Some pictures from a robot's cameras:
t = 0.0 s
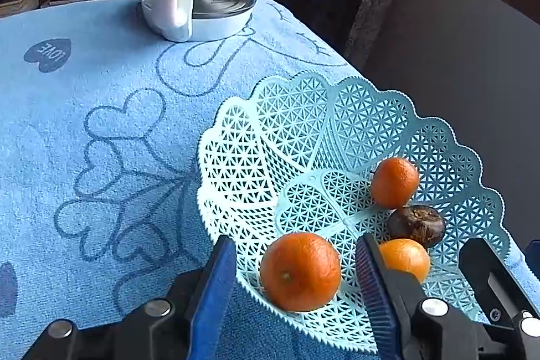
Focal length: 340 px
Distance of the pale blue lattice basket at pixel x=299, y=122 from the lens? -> 27.2 cm
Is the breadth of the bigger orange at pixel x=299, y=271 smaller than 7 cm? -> Yes
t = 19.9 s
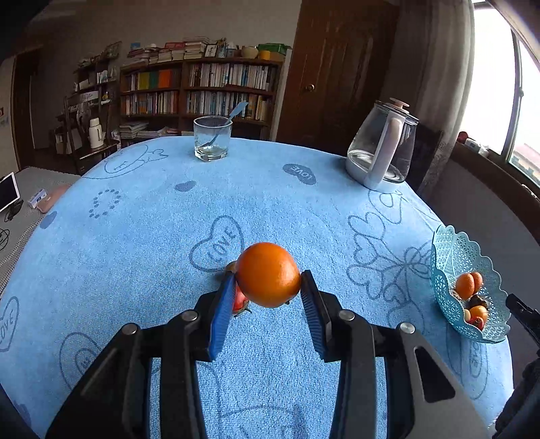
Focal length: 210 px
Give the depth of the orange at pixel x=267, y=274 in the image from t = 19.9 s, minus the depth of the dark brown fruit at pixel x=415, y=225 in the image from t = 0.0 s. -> -10.5 cm
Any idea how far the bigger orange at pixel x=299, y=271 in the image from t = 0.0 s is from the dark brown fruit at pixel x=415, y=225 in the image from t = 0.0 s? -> 11.4 cm
